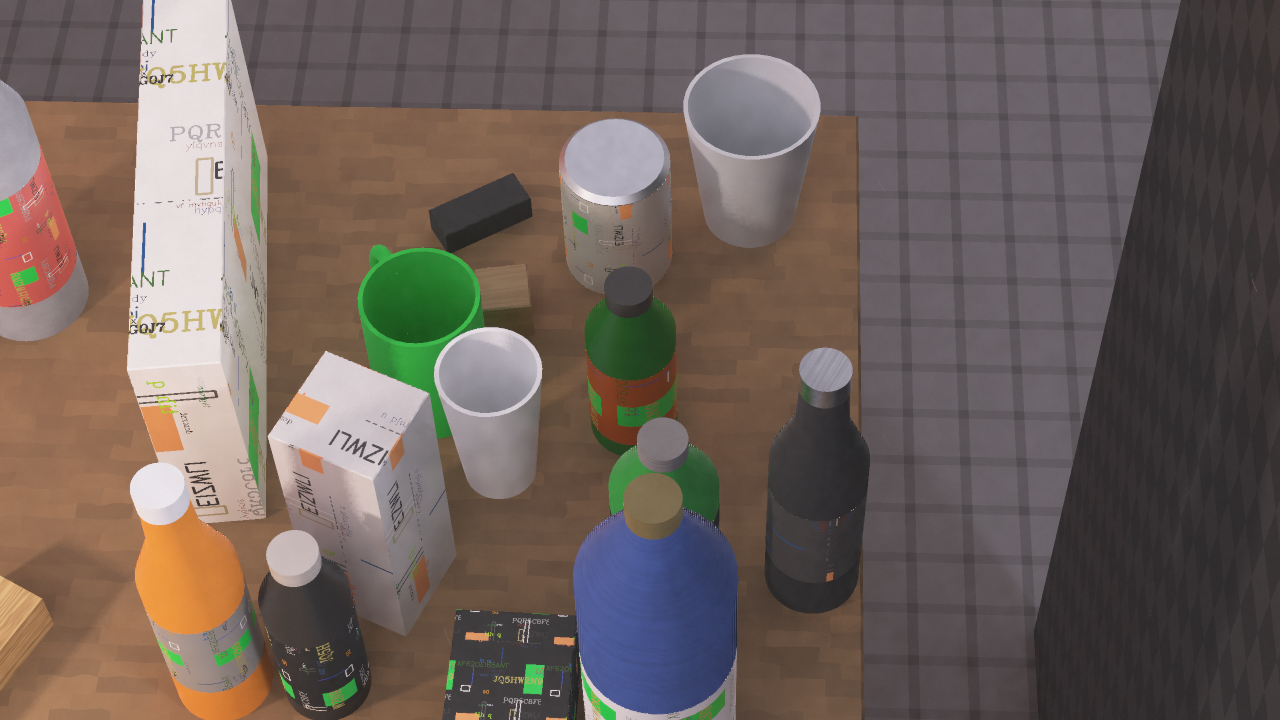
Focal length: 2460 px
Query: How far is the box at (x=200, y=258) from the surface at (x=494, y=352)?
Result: 0.19 m
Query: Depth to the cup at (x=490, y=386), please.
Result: 1.59 m
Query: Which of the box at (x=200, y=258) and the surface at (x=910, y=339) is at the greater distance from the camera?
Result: the surface at (x=910, y=339)
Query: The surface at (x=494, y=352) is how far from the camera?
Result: 1.56 m
